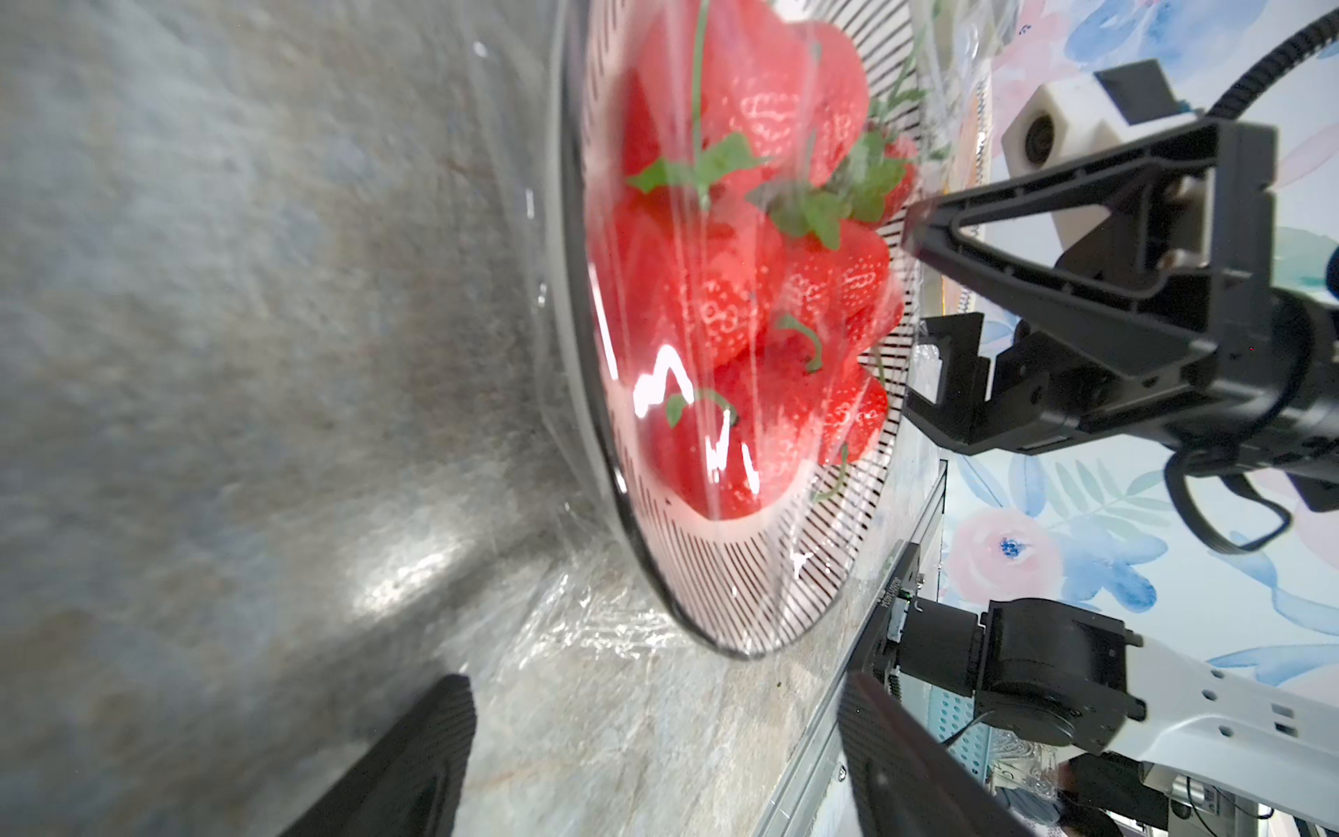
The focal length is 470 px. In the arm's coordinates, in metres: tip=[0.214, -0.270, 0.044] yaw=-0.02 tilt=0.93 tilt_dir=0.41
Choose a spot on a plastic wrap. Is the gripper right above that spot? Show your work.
Plastic wrap: pixel (600, 622)
Spot straight below the gripper: (561, 635)
Gap right in the image: about 0.013 m
Gap up in the image: about -0.003 m
Image right, in the arm's axes = (cos(yaw), sin(yaw)) = (cos(-0.02), sin(-0.02)) = (1.000, -0.020)
Image up, in the arm's axes = (-sin(yaw), cos(yaw)) = (0.020, 1.000)
Move = gap right * image right + gap up * image up = 0.013 * (1.000, -0.020) + (-0.003) * (0.020, 1.000) = (0.013, -0.003) m
Target = tip + move = (0.214, -0.270) + (0.013, -0.003) = (0.227, -0.273) m
Distance to move = sqrt(0.013^2 + (-0.003)^2) = 0.013 m
Lined up (within 0.02 m)? 0.013 < 0.02, so yes
